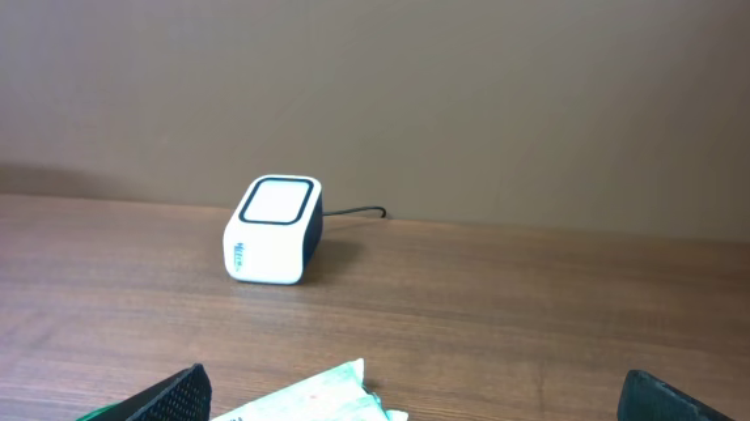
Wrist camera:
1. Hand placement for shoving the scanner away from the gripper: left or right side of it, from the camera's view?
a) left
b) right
b)
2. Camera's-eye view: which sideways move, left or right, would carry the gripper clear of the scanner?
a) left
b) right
b)
